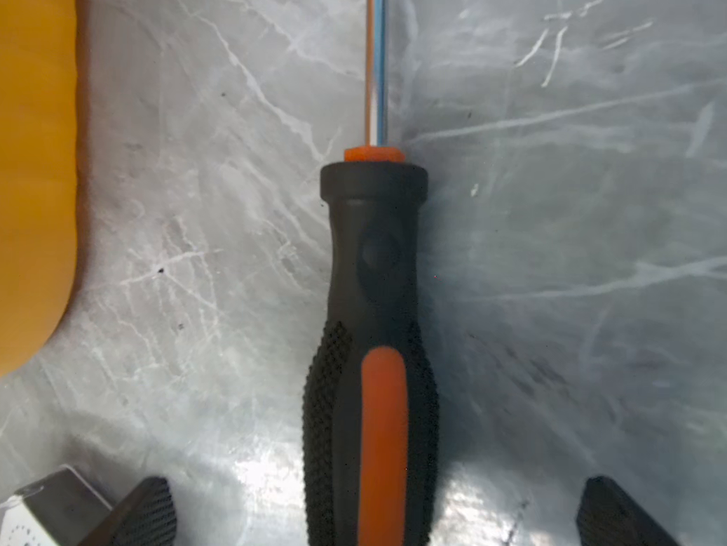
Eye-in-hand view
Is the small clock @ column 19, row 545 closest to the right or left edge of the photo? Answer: left
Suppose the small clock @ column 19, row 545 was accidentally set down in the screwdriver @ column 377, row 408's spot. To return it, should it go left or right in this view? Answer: left
